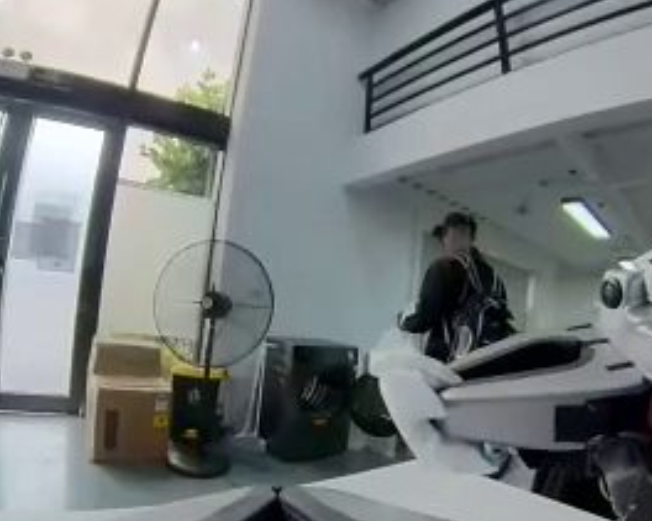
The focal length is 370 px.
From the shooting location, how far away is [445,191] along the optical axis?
4649 mm

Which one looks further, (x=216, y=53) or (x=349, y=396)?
(x=216, y=53)

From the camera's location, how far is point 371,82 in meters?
4.16

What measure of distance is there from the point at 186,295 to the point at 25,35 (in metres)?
2.76

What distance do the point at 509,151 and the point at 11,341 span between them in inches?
179.99

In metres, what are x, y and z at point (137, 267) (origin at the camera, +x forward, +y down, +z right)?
(2.922, 0.039, -1.599)

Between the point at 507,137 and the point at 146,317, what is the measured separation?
3176 millimetres

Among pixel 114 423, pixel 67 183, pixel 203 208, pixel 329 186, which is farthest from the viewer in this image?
pixel 329 186

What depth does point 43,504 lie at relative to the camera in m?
1.29

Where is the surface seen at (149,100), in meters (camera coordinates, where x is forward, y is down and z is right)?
(3.021, -1.482, -1.535)

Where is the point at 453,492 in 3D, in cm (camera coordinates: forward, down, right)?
(67.8, 47.2, 27.7)

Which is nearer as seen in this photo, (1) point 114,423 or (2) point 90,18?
(1) point 114,423

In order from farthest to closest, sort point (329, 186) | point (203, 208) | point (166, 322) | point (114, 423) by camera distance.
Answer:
1. point (329, 186)
2. point (203, 208)
3. point (166, 322)
4. point (114, 423)

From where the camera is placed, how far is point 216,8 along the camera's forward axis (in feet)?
11.60

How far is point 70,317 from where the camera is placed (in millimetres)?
2568

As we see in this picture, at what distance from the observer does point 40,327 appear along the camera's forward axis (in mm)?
2421

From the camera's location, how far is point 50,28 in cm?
253.1

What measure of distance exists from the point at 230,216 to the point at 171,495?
7.450 ft

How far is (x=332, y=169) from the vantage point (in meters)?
3.92

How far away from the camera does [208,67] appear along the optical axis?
344.8cm

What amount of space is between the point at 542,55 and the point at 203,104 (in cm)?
293.1

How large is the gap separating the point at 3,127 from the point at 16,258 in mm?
1093

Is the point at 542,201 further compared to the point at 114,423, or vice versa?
the point at 542,201
